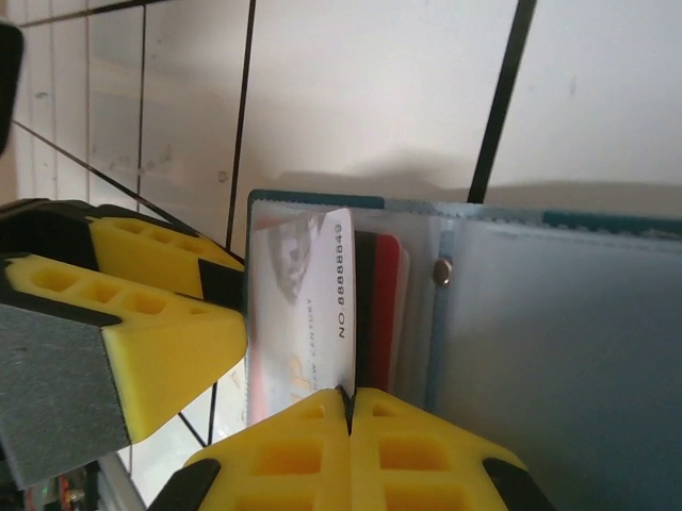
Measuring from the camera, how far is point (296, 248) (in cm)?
10.7

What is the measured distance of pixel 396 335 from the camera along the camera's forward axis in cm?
10.0

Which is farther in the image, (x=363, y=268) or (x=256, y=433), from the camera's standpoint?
(x=363, y=268)

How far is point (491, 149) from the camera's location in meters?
0.089

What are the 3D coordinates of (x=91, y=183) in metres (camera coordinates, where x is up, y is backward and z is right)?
(0.055, -0.300, -0.179)

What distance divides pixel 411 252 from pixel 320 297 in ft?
0.078

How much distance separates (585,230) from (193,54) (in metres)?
0.169

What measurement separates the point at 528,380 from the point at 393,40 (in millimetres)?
85

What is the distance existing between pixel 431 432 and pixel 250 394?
0.085 m

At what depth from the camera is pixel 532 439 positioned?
0.084m

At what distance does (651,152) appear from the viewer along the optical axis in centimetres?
7.0

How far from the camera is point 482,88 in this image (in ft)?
0.294

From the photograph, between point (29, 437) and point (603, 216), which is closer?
point (603, 216)

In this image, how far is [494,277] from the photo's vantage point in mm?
87

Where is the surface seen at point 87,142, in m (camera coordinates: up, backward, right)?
(0.084, -0.297, -0.180)

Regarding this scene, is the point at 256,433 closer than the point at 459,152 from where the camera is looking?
Yes

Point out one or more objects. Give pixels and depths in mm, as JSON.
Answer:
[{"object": "red card", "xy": [386, 309], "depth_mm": 99}, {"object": "thin pale credit card", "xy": [304, 309], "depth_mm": 106}]

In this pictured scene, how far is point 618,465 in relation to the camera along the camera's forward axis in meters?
0.074
